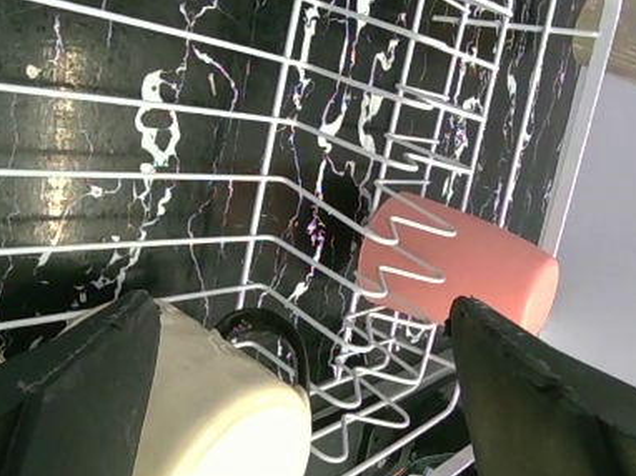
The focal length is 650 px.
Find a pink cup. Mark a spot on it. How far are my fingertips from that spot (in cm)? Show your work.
Where the fingertips would meet: at (307, 303), depth ≈ 14.9 cm
Pink cup: at (488, 263), depth ≈ 37.0 cm
Forward = object depth − fingertip depth = 37.0 − 14.9 = 22.1 cm
Right of the fingertips ≈ 10.1 cm
Down from the fingertips ≈ 0.6 cm
Straight-line distance = √(forward² + right² + down²) = √(22.1² + 10.1² + 0.6²) = 24.3 cm
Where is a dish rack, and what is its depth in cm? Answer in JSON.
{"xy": [425, 120], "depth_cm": 47.8}
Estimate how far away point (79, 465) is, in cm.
9.6
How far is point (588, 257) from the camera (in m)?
0.807
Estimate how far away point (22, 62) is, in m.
0.240
